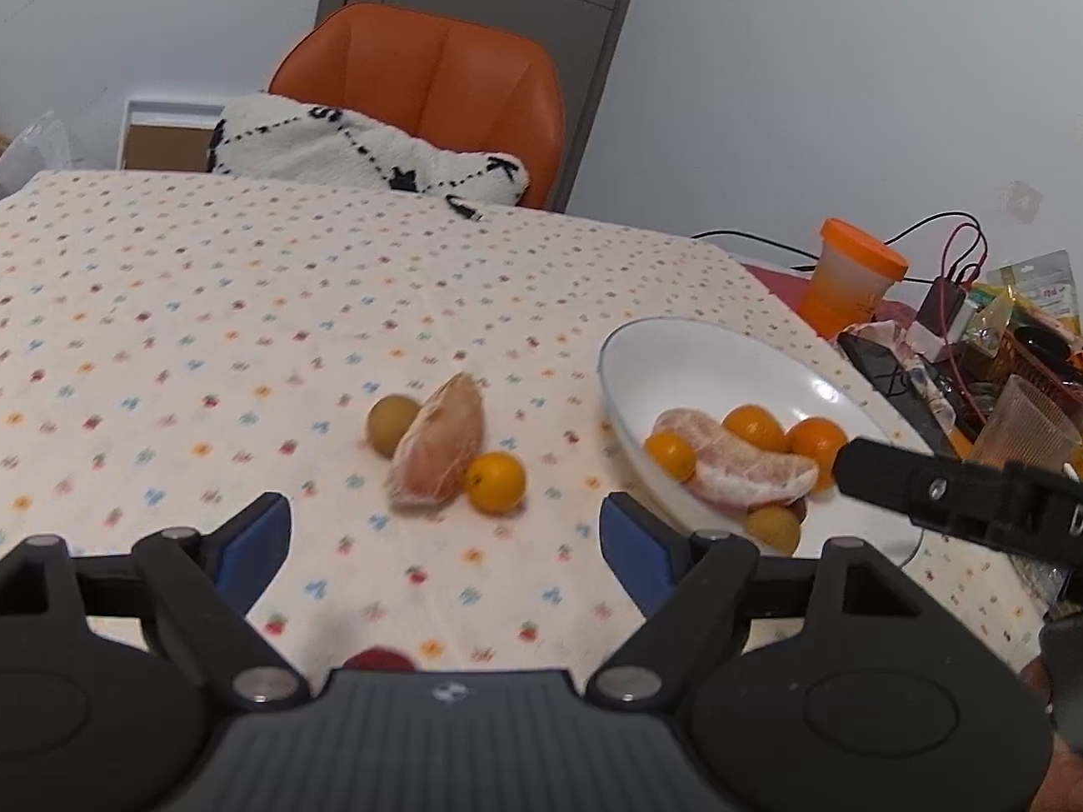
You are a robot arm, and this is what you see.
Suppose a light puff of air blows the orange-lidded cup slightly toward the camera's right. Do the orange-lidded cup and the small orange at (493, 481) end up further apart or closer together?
further apart
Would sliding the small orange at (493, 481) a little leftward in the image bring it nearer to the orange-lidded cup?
no
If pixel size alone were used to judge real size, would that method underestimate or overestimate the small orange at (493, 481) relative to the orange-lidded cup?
overestimate
